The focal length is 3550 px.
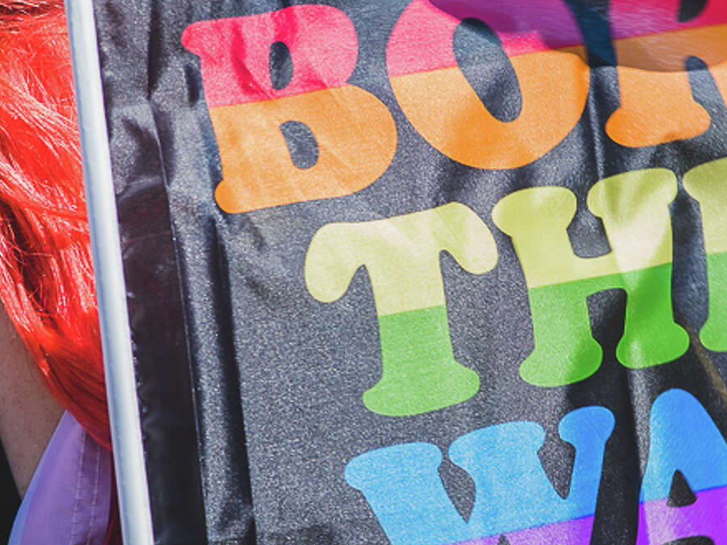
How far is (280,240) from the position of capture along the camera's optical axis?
2.53m

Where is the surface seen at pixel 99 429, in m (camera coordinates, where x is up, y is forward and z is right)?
(-0.11, 2.59, -0.19)

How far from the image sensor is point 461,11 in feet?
8.89

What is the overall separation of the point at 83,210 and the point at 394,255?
0.24 metres

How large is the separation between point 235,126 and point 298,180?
0.20 ft

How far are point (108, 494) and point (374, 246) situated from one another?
27 cm

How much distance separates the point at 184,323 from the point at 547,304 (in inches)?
12.0

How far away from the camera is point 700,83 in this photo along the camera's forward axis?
9.11 feet

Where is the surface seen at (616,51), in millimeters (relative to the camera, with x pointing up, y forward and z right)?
(172, 2761, 197)

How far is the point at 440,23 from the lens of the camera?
269 cm

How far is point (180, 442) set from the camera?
2.46 m

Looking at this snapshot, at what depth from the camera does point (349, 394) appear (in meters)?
2.52

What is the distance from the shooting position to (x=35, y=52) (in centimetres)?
271

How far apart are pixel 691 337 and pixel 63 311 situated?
479mm

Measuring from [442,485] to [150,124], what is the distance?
0.33 m

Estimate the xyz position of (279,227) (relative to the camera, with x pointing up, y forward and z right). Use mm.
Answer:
(32, 2532, -60)

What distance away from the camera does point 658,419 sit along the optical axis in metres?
2.66

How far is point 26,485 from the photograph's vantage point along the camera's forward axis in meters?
2.65
